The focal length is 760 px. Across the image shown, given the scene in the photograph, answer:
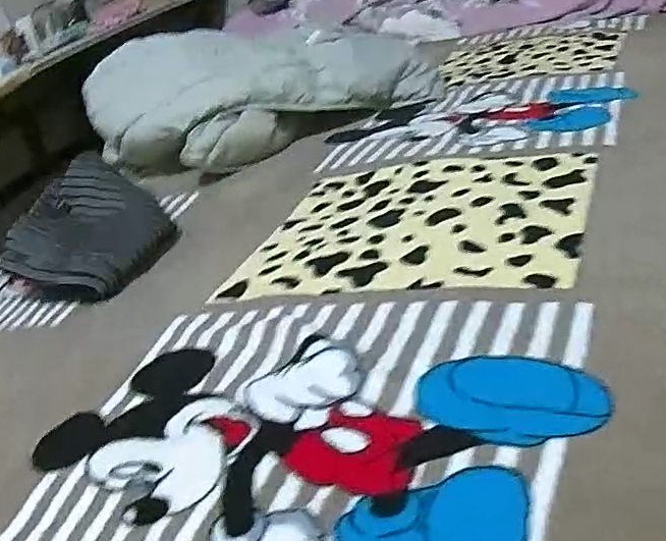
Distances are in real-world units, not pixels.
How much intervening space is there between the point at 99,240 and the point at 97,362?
195mm

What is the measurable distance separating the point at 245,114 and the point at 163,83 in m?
0.151

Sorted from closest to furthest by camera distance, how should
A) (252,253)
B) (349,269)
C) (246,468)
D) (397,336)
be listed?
(246,468) < (397,336) < (349,269) < (252,253)

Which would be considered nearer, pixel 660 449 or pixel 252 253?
pixel 660 449

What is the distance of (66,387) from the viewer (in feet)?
1.894

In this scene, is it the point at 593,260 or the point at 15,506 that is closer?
the point at 15,506

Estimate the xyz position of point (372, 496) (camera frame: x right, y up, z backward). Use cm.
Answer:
(1.8, -11.2, -36.7)

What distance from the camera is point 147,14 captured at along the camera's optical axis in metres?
1.800

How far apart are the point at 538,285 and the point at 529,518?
0.211 meters

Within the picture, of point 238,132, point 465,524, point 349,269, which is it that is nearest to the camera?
point 465,524

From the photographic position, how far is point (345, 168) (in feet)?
2.712

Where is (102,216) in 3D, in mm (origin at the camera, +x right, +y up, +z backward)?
(-252, 64, -800)

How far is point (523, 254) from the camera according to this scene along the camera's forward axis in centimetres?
54.2

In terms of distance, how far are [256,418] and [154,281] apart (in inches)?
11.63

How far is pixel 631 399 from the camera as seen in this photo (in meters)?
0.372

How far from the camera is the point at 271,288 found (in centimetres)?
61.4

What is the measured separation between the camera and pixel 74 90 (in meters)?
2.306

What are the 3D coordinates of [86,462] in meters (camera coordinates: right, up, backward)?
(-0.167, -0.119, -0.473)

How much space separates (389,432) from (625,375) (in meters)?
0.135

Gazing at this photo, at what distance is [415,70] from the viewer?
3.412 ft

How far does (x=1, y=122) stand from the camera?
1415mm

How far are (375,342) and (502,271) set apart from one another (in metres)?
0.109

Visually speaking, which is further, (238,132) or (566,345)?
(238,132)
